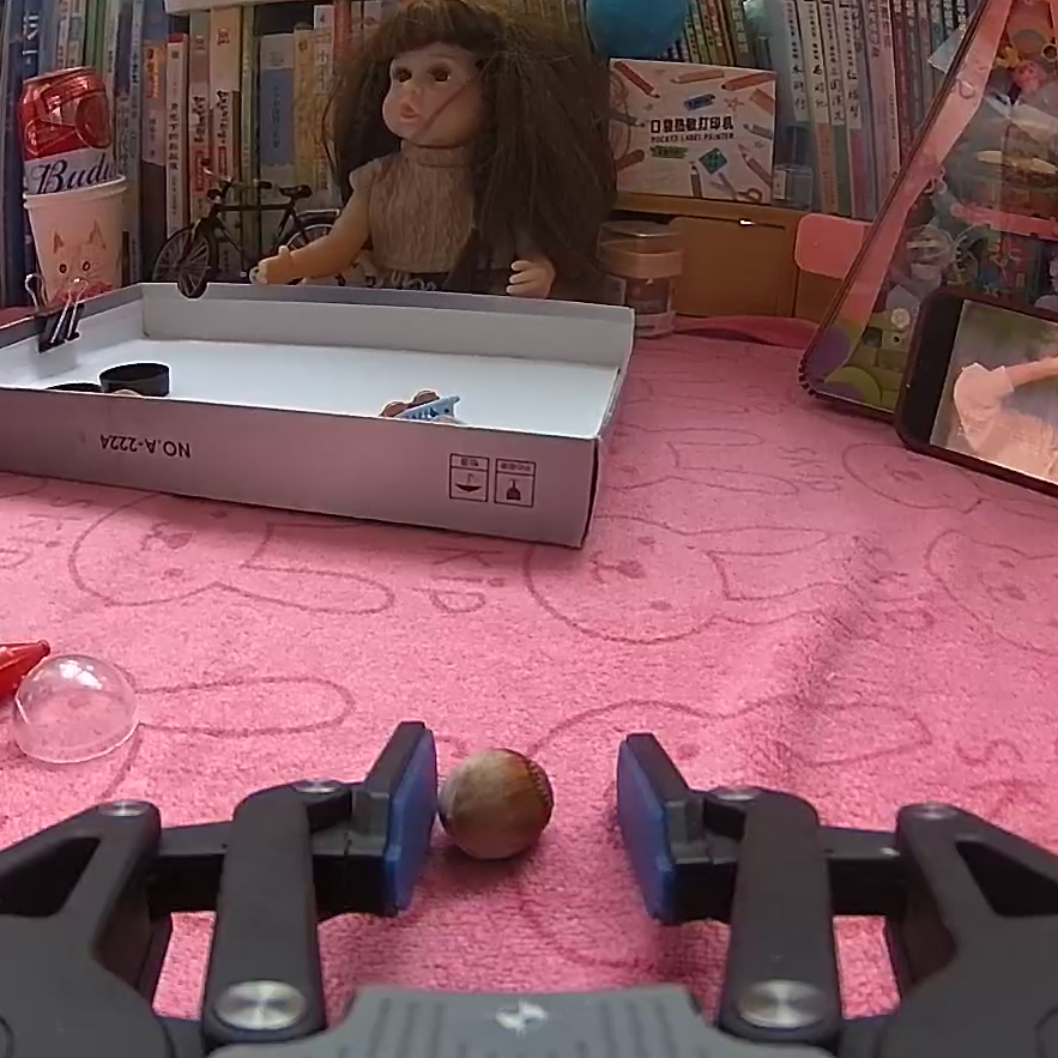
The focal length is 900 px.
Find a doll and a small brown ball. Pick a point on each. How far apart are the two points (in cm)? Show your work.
Doll: at (472, 168), depth ≈ 50.7 cm
Small brown ball: at (491, 806), depth ≈ 15.3 cm
Gap in the image plane ≈ 27.0 cm
Depth gap = 50.7 − 15.3 = 35.4 cm
Distance = √(gap in the image plane² + depth gap²) = √(27.0² + 35.4²) = 44.5 cm
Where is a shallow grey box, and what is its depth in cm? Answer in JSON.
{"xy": [279, 379], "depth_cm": 43.0}
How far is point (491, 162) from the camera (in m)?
0.495
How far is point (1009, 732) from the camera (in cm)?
19.4
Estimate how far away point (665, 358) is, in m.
0.522
